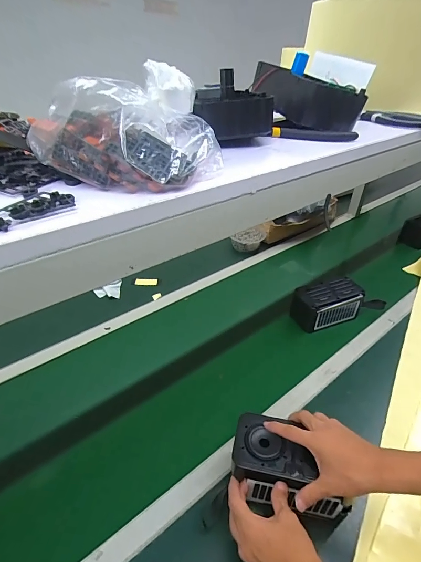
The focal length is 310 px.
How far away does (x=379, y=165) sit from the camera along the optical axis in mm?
426

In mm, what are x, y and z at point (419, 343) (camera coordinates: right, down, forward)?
(531, 158, 785)

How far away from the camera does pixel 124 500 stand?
57.8 cm

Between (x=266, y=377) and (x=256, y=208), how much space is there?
1.717 ft

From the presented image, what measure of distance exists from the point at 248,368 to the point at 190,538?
0.35 metres

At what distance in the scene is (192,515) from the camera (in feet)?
1.61

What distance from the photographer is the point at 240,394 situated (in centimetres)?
69.8

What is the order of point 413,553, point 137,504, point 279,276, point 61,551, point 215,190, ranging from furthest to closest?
point 279,276 → point 137,504 → point 61,551 → point 413,553 → point 215,190

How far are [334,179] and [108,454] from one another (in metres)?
0.63

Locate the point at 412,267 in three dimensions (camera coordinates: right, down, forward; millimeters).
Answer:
(673, -46, 1025)

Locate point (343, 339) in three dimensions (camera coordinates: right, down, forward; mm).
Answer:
(361, 159, 836)

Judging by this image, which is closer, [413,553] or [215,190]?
[215,190]

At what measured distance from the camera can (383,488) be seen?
37.1 centimetres

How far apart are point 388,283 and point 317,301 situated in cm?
59.3

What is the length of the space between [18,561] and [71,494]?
0.343 feet

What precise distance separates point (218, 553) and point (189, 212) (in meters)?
0.51

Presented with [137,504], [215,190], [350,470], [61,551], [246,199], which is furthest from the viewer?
[137,504]

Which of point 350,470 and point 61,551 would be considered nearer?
point 350,470

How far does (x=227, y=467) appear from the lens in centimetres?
54.1

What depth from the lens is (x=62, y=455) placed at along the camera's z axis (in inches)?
23.14

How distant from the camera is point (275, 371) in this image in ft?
2.44

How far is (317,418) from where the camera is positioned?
469mm
